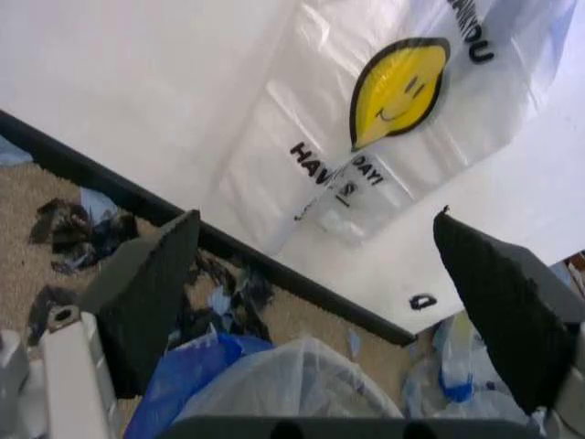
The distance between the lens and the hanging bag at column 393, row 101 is 28 centimeters.
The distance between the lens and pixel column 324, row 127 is 29 centimeters.
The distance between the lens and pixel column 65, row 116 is 38 centimeters.
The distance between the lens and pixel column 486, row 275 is 9 centimeters.
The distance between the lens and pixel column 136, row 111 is 37 centimeters.
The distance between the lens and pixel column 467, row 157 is 38 centimeters.
